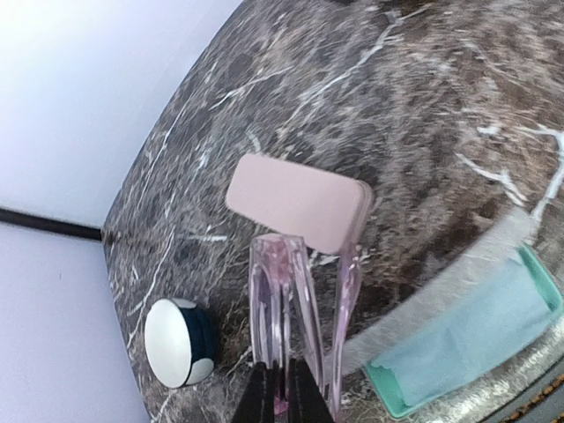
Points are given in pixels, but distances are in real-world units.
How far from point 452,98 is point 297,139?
17.5 centimetres

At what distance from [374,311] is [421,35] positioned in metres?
0.281

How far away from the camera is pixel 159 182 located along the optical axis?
1.753ft

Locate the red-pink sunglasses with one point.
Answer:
(284, 300)

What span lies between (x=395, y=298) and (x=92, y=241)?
2.593ft

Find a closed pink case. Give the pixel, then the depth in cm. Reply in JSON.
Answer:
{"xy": [300, 201], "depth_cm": 28.1}

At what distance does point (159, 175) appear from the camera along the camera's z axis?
0.540 m

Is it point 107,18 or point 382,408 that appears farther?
point 107,18

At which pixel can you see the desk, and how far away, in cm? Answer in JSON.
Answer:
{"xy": [423, 106], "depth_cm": 24.8}

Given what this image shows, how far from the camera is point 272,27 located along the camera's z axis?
16.50 inches

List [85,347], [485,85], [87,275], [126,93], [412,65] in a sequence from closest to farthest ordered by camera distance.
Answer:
[485,85] < [412,65] < [85,347] < [126,93] < [87,275]

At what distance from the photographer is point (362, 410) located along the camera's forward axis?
0.736ft

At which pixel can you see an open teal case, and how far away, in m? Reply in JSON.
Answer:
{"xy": [388, 397], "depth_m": 0.198}

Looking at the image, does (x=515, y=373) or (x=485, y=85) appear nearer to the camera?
(x=515, y=373)

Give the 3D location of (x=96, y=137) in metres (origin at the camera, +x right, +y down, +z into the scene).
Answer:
(-0.402, -0.171, 0.589)

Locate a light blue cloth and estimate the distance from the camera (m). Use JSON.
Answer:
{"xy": [467, 330], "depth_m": 0.182}

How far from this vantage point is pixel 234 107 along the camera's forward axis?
0.431 m

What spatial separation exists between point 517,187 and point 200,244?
37.9 cm

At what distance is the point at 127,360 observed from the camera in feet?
1.753

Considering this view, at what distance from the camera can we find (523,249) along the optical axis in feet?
0.538

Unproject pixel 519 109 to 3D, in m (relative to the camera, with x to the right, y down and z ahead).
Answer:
(0.206, -0.087, 0.187)

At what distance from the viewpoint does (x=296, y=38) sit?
37.7cm
